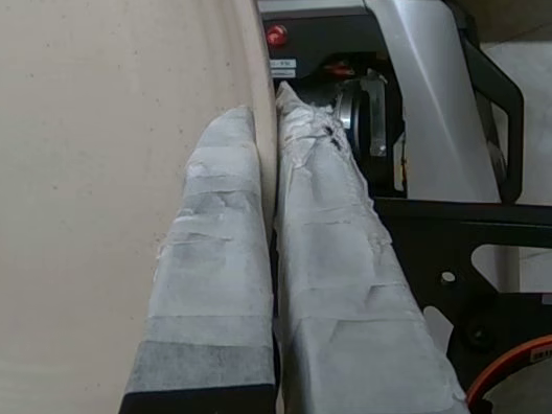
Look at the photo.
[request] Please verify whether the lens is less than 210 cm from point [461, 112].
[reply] yes
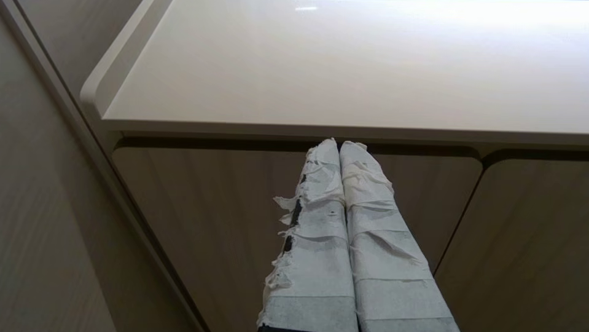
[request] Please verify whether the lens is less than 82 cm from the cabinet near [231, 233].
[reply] yes
